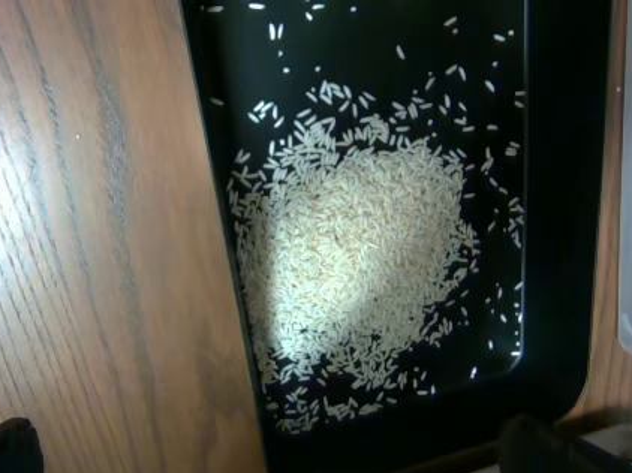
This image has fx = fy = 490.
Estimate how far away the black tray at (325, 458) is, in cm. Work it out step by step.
True size ≈ 19.2 cm
Edge pixels: (228, 248), (595, 248)
Size in the image = 595 - 228 = 367 px
Distance from the camera = focal length * true size / size in the image = 490 * 19.2 / 367 = 25.6 cm
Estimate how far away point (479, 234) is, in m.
0.273
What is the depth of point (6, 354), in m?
0.237
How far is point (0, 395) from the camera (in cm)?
24.2
